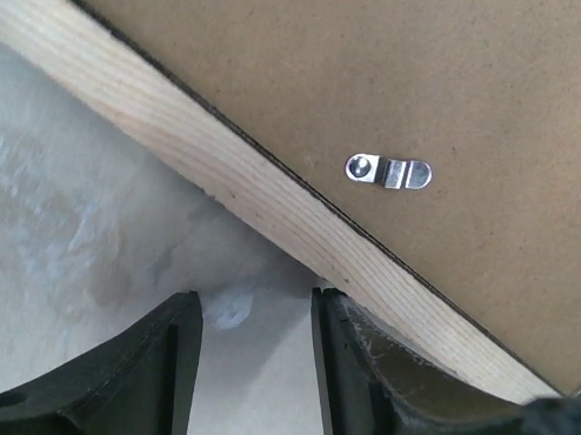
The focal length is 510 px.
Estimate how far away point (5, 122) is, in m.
0.124
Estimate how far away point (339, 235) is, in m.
0.141
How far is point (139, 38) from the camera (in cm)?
11.6
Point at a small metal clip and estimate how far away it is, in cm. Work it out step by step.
Position in the image: (400, 174)
Opposite edges: (345, 167), (431, 177)
Span in pixels = sqrt((431 - 345)^2 + (177 - 167)^2) = 87 px
Actual span ≈ 2.5 cm
Depth = focal length * actual span / span in pixels = 510 * 2.5 / 87 = 14.7 cm
